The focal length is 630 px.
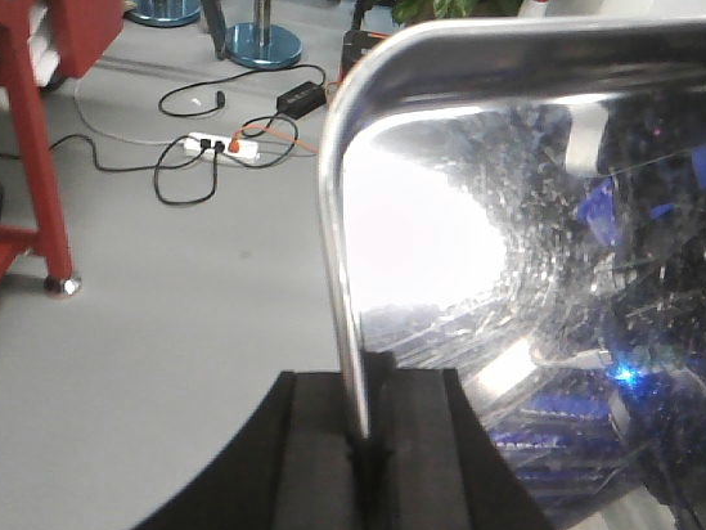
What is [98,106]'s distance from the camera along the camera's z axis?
6.871 feet

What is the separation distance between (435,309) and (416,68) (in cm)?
6.2

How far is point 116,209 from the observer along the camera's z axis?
1700 mm

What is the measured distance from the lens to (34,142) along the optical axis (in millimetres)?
1344

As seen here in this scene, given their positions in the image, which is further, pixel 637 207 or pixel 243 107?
pixel 243 107

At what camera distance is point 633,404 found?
0.20 meters

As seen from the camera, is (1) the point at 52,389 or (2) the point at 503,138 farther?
(1) the point at 52,389

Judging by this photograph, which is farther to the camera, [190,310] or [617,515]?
[190,310]

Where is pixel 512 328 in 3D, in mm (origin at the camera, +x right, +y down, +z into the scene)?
(44, 18, 178)

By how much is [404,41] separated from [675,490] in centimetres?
16.2

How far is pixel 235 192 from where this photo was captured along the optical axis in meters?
1.81

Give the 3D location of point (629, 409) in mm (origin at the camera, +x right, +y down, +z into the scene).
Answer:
(84, 44, 198)

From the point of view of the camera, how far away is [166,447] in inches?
50.63

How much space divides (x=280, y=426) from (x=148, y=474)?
4.141ft

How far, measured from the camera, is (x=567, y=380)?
186mm

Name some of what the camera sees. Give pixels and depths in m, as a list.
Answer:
- silver tray [539, 269]: 0.181 m
- grey floor [153, 333]: 1.435 m

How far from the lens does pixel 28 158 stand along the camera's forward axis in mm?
1355

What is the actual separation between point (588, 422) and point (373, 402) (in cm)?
10.2
